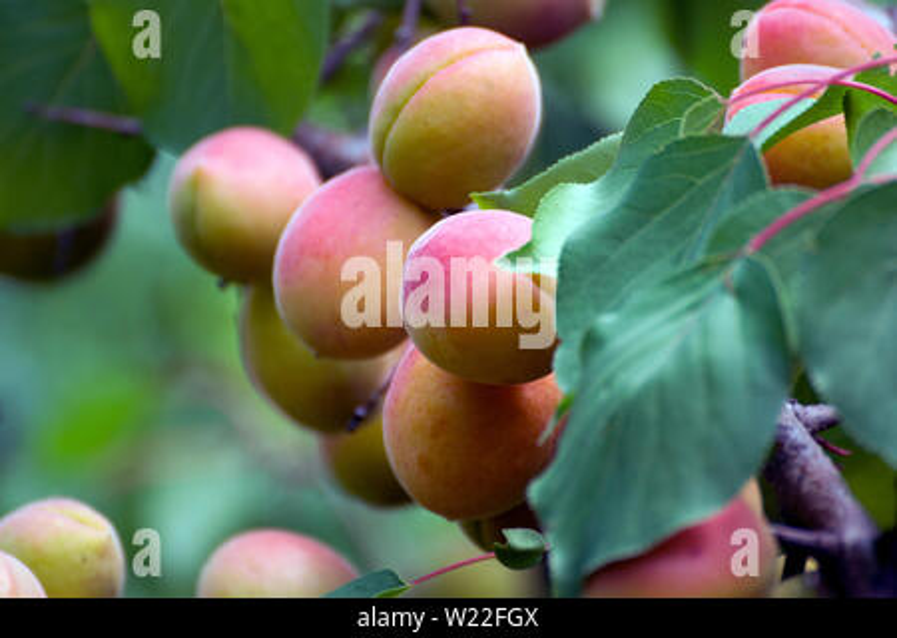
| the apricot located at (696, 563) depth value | 459 mm |
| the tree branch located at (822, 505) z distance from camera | 460 mm |
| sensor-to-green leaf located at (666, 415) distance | 423 mm |
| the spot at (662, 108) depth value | 525 mm |
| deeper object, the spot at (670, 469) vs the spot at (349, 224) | The spot at (349, 224) |
